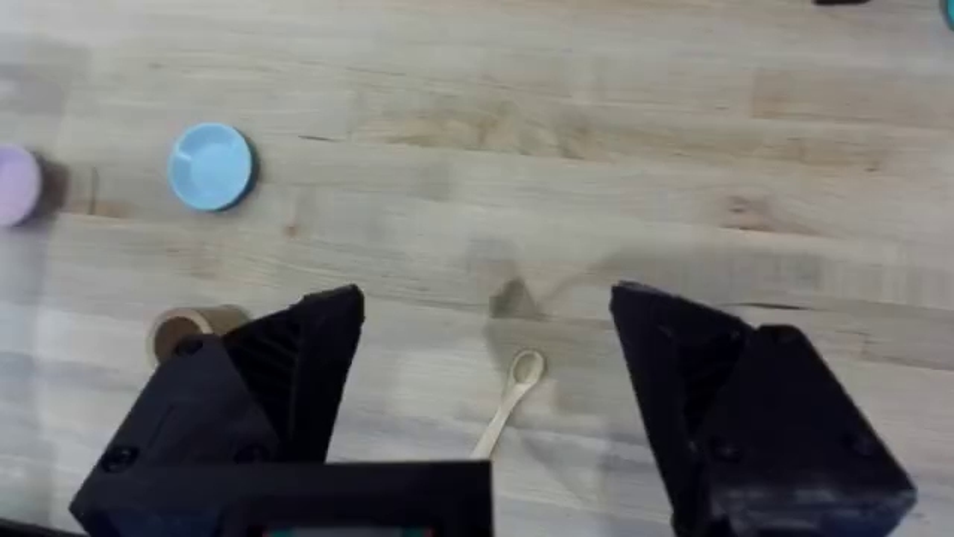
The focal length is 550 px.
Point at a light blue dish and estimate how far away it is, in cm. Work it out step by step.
Position in the image: (210, 158)
Edges: (210, 124), (210, 211)
Apparent size = 211 - 124 = 87 px
Actual size ≈ 7.8 cm
Depth = focal length · actual size / apparent size = 550 · 7.8 / 87 = 49.3 cm
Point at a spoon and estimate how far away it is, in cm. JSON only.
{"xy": [528, 366], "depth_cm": 44.8}
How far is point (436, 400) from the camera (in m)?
0.458
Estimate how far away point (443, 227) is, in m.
0.466
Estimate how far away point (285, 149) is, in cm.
48.9
